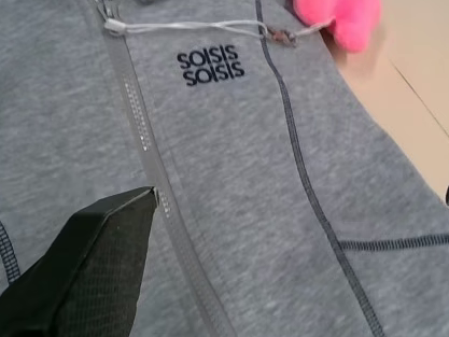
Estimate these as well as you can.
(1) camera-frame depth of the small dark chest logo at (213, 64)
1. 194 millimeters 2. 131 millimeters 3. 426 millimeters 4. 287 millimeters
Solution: 4
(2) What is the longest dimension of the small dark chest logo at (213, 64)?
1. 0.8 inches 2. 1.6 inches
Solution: 2
